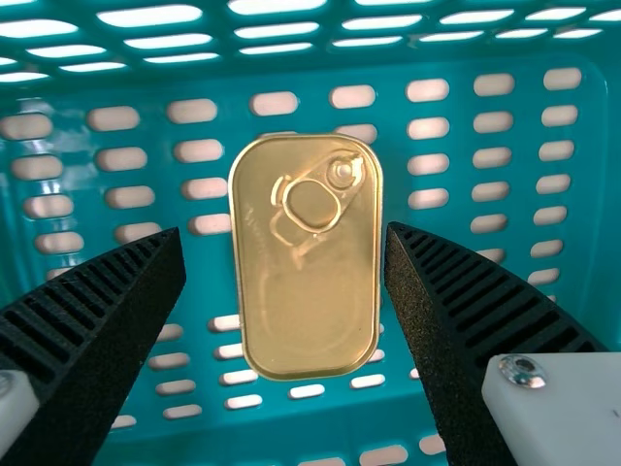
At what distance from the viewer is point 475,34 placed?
0.144m

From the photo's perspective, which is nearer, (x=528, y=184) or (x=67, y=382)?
(x=67, y=382)

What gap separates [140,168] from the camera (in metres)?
0.173

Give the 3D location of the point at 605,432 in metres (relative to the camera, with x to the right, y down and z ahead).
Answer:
(0.044, 0.031, 0.056)

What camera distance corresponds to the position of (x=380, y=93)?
0.580 ft

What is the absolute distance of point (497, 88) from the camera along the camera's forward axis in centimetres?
18.3

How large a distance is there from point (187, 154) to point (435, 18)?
115 millimetres

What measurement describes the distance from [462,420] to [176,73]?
6.13 inches

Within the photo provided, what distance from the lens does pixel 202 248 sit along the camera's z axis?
0.187 metres

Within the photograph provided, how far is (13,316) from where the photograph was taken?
0.283 ft

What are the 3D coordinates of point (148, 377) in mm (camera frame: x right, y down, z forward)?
(-89, 82, 206)

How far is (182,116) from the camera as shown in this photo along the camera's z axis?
168mm

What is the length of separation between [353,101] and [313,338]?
10.8 centimetres

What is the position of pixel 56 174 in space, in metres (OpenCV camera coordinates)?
(-0.115, -0.024, 0.170)

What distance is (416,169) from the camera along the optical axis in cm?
19.0

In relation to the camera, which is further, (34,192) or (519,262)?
(519,262)

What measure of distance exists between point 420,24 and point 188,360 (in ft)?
0.631

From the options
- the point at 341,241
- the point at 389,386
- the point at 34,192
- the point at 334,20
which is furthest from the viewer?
the point at 389,386

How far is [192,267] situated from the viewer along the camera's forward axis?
0.190 meters

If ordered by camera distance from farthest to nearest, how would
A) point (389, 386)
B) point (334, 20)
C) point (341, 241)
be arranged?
point (389, 386) → point (341, 241) → point (334, 20)

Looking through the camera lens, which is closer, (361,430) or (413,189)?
(413,189)

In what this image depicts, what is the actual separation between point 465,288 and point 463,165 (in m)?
0.113
